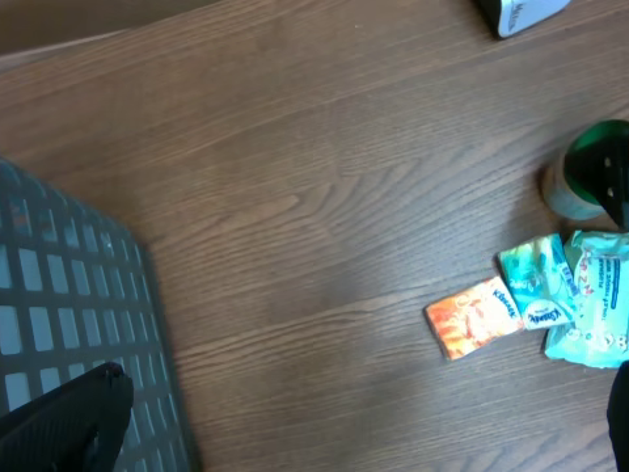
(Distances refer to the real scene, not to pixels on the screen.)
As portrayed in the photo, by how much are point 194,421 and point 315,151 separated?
29.6 centimetres

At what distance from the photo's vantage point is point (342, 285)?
1.383 feet

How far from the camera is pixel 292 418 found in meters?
0.410

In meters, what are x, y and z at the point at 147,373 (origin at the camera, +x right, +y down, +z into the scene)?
(-0.036, 0.029, 0.095)

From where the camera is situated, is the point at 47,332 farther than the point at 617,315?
No

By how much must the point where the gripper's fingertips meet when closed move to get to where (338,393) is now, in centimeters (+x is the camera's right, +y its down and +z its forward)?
(1.5, 11.7, 31.0)

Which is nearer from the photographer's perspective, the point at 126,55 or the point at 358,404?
the point at 358,404

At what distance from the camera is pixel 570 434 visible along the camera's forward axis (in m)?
0.358

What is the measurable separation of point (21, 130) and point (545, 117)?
23.03 inches

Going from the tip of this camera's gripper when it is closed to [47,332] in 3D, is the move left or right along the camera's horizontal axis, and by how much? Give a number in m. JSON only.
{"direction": "left", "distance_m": 0.163}

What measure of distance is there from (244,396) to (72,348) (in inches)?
7.29

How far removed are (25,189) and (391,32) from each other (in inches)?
14.60

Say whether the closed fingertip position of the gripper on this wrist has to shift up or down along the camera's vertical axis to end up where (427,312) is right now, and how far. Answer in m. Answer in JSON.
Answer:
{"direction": "down", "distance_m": 0.036}

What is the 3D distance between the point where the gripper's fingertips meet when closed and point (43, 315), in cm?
23.8

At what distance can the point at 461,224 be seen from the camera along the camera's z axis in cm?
40.8

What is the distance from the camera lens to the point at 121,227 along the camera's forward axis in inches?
16.34

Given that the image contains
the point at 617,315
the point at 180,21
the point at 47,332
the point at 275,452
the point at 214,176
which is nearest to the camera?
the point at 47,332

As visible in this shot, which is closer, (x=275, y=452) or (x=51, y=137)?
(x=275, y=452)

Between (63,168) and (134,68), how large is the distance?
0.139 metres

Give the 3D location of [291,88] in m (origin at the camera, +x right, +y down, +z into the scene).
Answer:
(-0.024, -0.161, 0.469)

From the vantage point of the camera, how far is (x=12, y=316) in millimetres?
239

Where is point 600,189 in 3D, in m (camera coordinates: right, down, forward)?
(0.204, -0.033, 0.284)

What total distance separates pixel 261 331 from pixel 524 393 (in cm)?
25.7

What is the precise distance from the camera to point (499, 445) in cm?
36.9

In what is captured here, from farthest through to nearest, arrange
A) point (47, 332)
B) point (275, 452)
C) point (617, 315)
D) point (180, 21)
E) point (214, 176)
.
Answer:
point (180, 21), point (214, 176), point (275, 452), point (617, 315), point (47, 332)

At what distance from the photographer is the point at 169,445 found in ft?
1.215

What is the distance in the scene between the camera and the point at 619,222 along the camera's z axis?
0.875 feet
